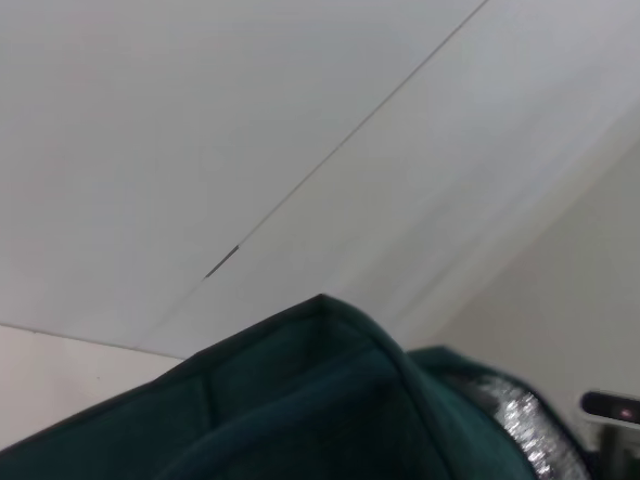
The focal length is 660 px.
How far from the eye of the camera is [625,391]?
1573 millimetres

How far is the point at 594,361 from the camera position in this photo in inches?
63.06

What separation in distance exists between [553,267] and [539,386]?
297 millimetres

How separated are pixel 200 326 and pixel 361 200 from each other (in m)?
0.235

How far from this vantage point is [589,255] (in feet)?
5.434

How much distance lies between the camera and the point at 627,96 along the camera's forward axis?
127.4 centimetres

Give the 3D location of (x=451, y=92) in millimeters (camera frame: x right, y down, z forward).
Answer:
(145, -163, 731)

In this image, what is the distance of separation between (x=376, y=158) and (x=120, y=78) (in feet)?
1.193

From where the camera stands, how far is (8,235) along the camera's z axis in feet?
1.436

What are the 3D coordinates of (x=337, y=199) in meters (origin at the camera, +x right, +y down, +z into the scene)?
(0.020, -0.045, 0.730)

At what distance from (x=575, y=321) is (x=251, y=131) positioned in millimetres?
1320

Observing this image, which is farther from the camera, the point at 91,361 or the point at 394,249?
the point at 394,249

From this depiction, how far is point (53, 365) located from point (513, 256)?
135.2 cm

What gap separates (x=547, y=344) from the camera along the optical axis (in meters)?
1.634

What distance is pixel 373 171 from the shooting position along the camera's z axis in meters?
0.742

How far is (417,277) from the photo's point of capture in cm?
117.3

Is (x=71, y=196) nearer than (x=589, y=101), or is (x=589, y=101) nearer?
(x=71, y=196)

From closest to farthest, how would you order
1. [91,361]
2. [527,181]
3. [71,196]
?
[71,196] → [91,361] → [527,181]

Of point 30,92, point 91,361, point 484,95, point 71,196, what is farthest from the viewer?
point 484,95

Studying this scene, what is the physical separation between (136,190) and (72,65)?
0.130 m

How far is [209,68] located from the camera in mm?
456

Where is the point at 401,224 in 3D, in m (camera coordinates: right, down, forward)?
(0.114, -0.021, 0.920)

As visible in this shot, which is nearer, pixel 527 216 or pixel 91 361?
pixel 91 361
